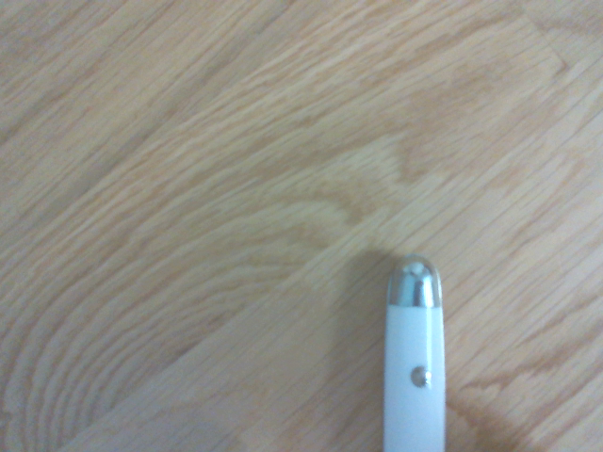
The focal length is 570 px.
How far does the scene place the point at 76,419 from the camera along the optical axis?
15.0 centimetres

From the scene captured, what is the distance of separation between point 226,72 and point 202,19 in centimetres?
1.6

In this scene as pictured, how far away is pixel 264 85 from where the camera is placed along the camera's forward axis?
0.155 meters

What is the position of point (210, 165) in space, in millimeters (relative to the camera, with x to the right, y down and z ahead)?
(-25, -15, 154)

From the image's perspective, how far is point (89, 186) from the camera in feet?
0.501

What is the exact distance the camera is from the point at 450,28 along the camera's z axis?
156mm

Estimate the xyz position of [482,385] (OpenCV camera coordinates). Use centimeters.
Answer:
(4.7, 4.3, 15.2)

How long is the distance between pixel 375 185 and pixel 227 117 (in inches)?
1.73

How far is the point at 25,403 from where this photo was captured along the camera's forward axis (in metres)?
0.150

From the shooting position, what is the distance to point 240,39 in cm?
15.5

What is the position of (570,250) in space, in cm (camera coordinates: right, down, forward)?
(7.1, 0.8, 15.4)

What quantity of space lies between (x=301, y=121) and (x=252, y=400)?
76mm

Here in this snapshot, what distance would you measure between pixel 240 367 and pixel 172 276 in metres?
0.030

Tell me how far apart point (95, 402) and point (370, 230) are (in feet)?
0.280

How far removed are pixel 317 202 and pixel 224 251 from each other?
0.028 meters

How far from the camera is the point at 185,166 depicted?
6.04 inches

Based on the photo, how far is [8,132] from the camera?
153mm

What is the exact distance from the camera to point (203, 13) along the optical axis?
0.155 m
